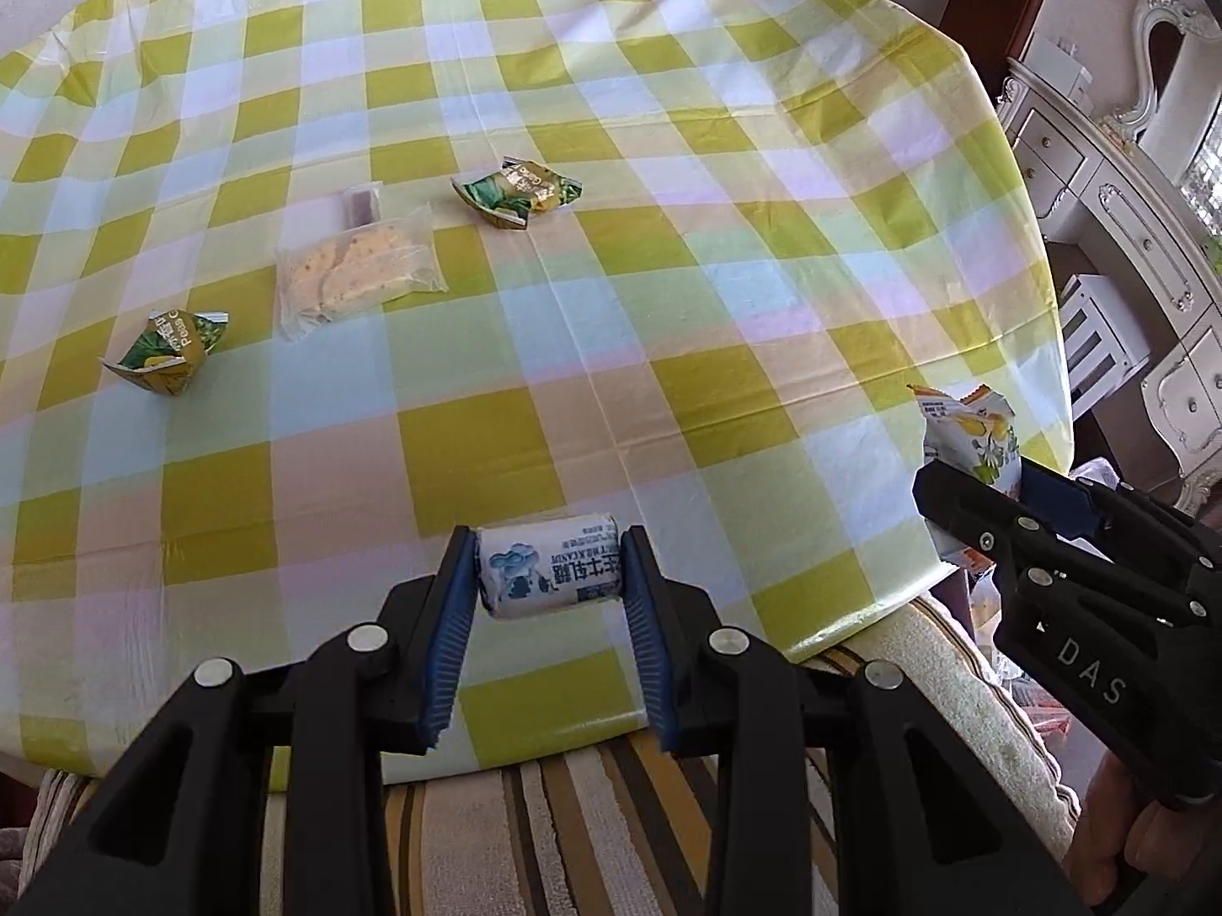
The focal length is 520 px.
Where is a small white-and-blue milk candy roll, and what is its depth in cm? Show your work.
Pixel: (543, 567)
Edge pixels: (544, 520), (555, 609)
Span in the image = √((555 − 544)² + (609 − 520)²) = 90 px
Physical span ≈ 2.0 cm
Distance = focal length × physical span ÷ span in the image = 520 × 2.0 ÷ 90 = 11.6 cm
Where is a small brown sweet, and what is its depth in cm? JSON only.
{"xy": [361, 203], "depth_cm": 25.9}
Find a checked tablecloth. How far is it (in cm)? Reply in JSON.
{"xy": [717, 191], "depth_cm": 31.3}
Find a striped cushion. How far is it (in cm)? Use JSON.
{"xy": [548, 822], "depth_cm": 12.1}
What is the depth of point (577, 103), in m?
0.354
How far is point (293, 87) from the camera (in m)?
0.333
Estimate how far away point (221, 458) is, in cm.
18.9
